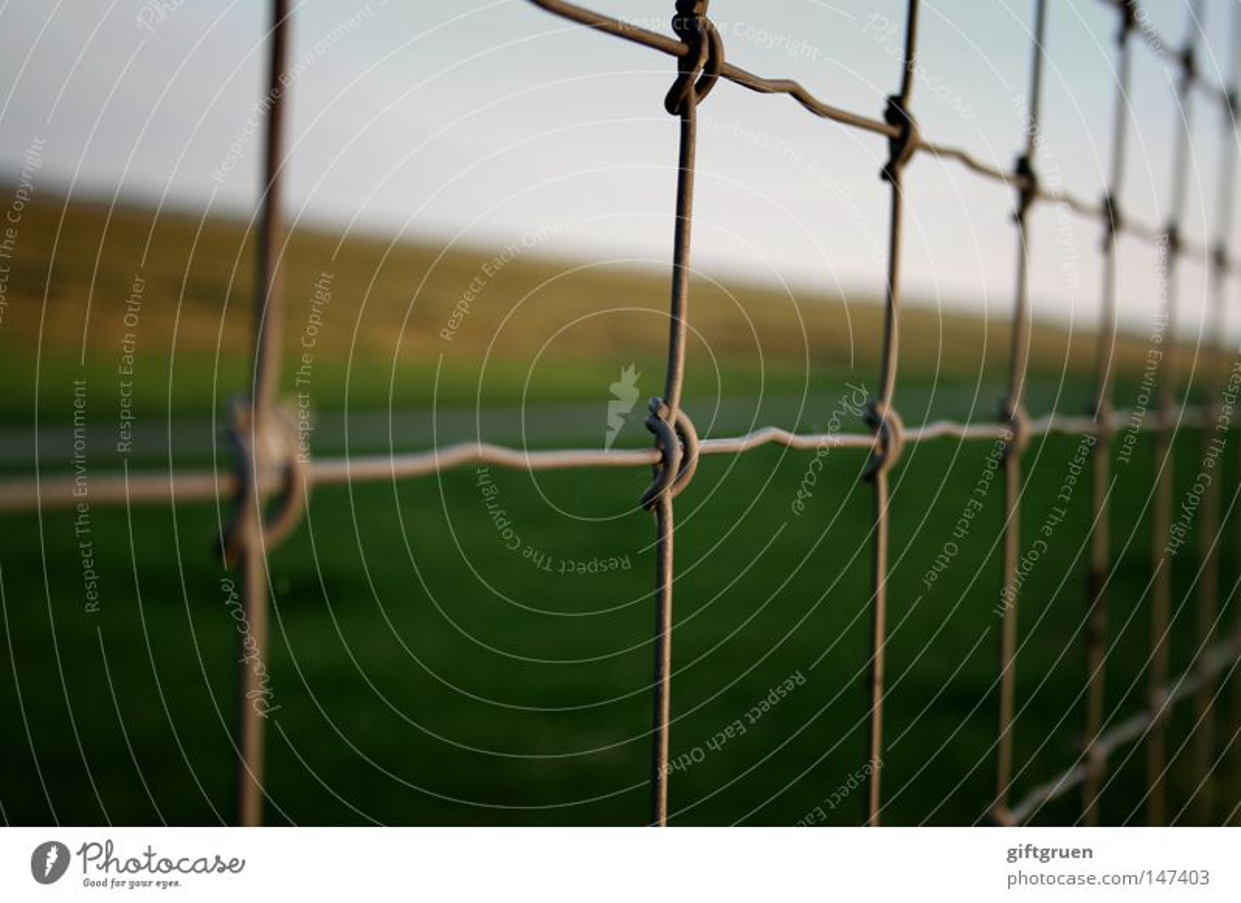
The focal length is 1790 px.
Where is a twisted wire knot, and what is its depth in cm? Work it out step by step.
Pixel: (253, 470)
Endpoints: (235, 565), (272, 411)
Size in the image = √((272 − 235)² + (565 − 411)²) = 158 px
Actual size ≈ 2.1 cm
Depth = focal length × actual size ÷ size in the image = 1790 × 2.1 ÷ 158 = 23.8 cm
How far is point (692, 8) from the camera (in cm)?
32.5
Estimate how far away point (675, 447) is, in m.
0.32
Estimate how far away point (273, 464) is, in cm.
23.8
